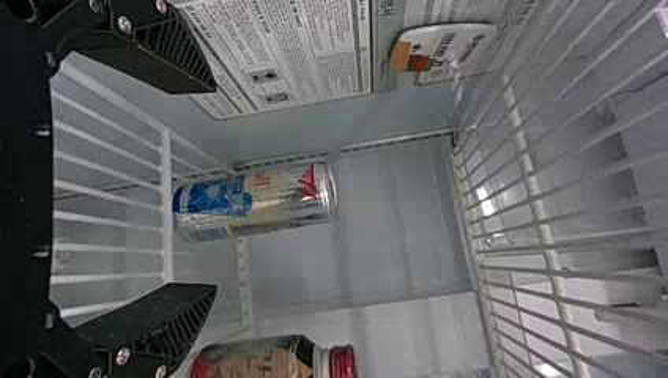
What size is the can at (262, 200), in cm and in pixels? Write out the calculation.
Physical span: about 13.1 cm
Opposite edges: (176, 215), (334, 189)
Apparent span = sqrt((334 - 176)^2 + (215 - 189)^2) = 160 px
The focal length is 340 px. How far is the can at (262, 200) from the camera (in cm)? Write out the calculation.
Distance from the camera = focal length * physical span / apparent span = 340 * 13.1 / 160 = 27.8 cm
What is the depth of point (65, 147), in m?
0.321
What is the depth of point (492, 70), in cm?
27.1
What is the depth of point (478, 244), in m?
0.388
